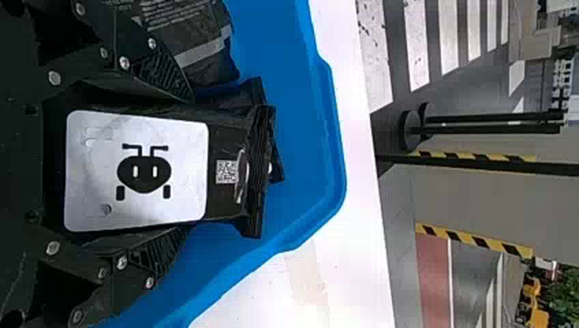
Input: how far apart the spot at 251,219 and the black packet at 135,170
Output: 0.085 m.
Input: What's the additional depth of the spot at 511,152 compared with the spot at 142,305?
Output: 1.830 m.
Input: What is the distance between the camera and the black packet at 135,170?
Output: 0.145 m.
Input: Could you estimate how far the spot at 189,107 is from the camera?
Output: 0.168 m.
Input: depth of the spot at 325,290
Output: 0.371 m.
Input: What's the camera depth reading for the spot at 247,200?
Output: 0.201 m.
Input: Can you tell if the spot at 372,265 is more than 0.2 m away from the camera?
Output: Yep.
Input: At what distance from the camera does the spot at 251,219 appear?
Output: 0.204 m.
